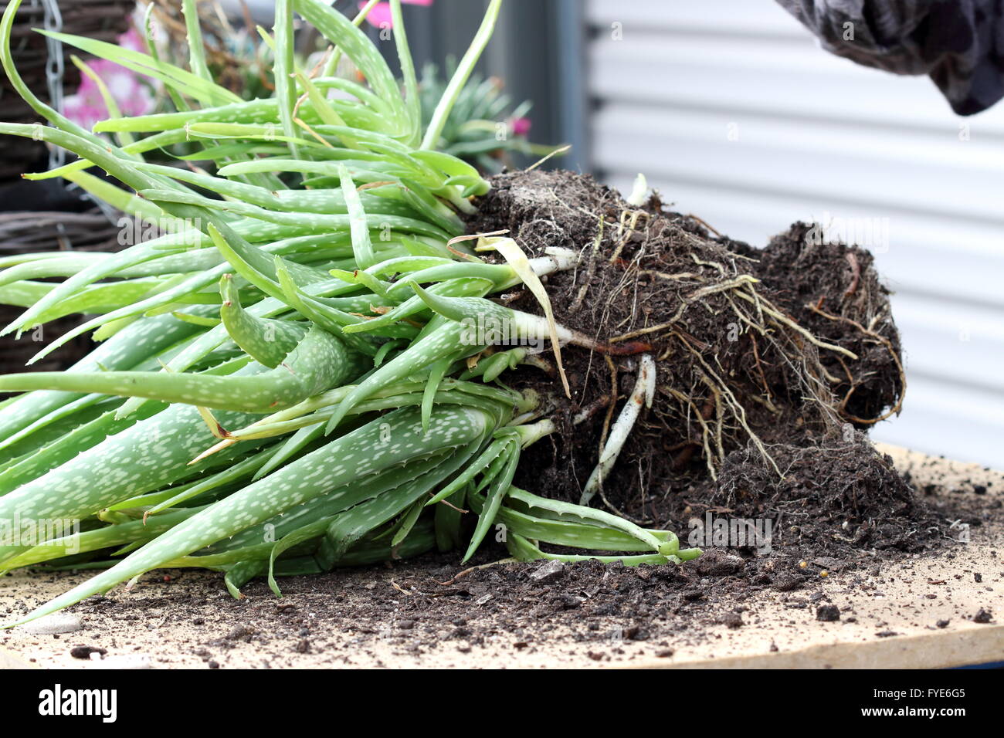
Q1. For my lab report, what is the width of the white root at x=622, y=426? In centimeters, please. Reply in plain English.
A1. Something like 0.8 centimeters.

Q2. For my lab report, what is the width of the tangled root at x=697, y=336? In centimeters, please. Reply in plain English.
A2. Something like 14.5 centimeters.

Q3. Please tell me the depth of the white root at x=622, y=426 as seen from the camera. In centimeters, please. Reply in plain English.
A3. Depth: 77.8 centimeters.

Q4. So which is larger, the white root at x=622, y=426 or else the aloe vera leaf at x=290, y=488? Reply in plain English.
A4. Larger one: the aloe vera leaf.

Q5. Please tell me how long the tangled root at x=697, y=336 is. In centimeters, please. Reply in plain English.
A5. About 22.8 centimeters.

